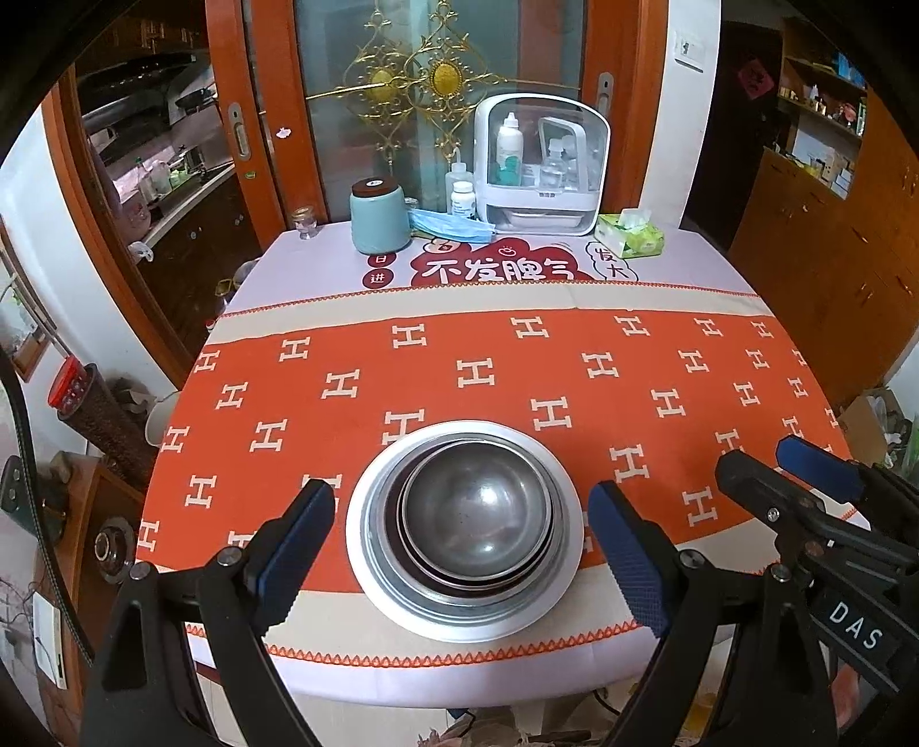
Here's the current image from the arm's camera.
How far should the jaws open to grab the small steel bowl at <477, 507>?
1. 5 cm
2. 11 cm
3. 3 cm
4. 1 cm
2. 11 cm
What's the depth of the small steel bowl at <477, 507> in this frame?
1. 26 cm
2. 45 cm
1. 26 cm
